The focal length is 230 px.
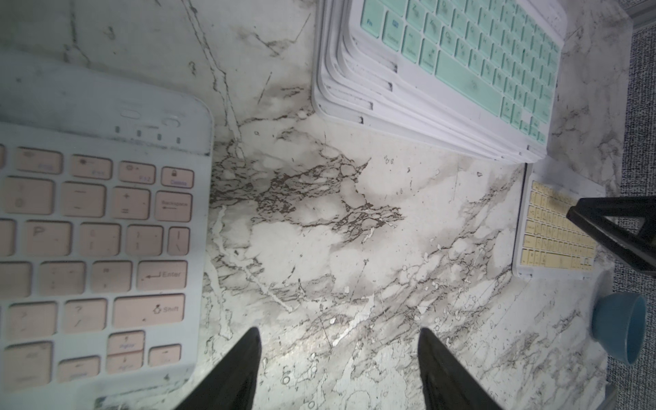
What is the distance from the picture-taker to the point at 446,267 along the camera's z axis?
0.741 feet

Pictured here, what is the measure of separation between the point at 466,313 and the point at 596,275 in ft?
1.223

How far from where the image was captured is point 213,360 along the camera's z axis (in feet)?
0.442

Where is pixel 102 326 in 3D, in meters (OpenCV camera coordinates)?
(-0.111, 0.053, 0.109)

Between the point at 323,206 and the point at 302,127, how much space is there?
0.051 m

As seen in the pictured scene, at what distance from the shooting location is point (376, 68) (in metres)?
0.147

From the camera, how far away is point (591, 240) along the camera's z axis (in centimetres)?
38.7

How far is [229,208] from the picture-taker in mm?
133

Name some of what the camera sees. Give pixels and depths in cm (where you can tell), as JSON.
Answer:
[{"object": "pink keypad", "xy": [95, 241], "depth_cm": 10.6}, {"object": "blue bowl", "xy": [620, 329]}]

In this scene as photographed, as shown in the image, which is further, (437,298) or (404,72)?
(437,298)

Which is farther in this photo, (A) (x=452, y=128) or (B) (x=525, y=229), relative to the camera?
(B) (x=525, y=229)

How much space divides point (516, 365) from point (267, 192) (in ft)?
1.249

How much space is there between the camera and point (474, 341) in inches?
9.98

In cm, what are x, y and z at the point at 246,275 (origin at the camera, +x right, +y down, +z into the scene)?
(-5.3, 3.9, 14.0)

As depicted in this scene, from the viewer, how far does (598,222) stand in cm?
24.8

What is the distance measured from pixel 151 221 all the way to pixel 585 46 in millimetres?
559

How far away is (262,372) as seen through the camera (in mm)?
149

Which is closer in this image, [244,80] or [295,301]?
[244,80]
